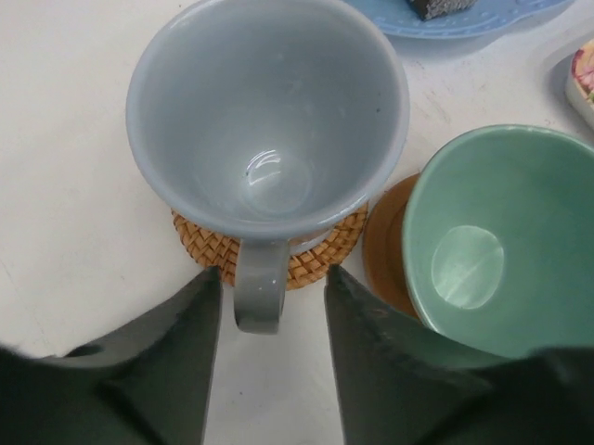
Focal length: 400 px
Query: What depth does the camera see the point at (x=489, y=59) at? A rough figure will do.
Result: Roughly 0.24 m.
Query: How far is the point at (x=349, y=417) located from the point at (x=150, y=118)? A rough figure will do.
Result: Roughly 0.10 m.
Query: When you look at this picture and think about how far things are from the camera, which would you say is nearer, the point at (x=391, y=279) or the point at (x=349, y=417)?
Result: The point at (x=349, y=417).
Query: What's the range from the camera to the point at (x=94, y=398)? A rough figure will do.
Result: Roughly 0.05 m.
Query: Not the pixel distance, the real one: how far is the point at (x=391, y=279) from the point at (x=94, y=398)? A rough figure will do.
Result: Roughly 0.17 m.
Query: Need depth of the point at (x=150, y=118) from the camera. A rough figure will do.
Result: Roughly 0.12 m.
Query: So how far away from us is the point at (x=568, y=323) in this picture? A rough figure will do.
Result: Roughly 0.15 m.
